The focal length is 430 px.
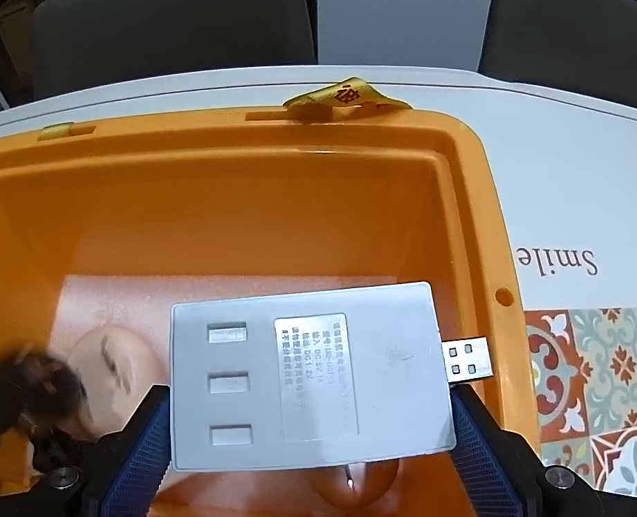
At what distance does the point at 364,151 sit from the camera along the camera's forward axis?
19.4cm

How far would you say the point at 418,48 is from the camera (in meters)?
0.809

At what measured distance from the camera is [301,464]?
9.8 cm

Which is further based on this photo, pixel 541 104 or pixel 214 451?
pixel 541 104

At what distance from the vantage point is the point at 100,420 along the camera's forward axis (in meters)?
0.209

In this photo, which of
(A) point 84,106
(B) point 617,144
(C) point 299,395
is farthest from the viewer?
(A) point 84,106

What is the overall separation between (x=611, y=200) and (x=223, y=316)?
0.407 m

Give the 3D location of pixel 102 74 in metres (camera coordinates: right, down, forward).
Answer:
(-0.279, -0.243, 0.469)

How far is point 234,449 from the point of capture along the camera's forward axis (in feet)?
0.327

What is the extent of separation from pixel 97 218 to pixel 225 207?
8.4 centimetres

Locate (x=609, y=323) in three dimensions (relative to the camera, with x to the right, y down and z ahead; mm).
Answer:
(237, 49, 286)

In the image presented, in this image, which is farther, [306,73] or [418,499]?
[306,73]

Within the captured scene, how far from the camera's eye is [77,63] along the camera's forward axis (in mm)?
453

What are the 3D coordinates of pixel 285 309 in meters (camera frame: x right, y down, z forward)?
(-0.009, 0.014, 0.115)

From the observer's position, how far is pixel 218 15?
0.447 meters

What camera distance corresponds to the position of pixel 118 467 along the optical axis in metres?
0.074

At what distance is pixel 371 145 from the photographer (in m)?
0.193

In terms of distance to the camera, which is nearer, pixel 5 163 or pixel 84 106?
pixel 5 163

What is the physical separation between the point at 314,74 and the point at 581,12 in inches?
13.63

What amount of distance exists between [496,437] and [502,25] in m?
0.478

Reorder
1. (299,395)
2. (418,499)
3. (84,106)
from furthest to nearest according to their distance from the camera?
1. (84,106)
2. (418,499)
3. (299,395)

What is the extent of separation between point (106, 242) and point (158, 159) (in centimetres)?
9.3

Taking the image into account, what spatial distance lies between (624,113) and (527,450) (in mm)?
556
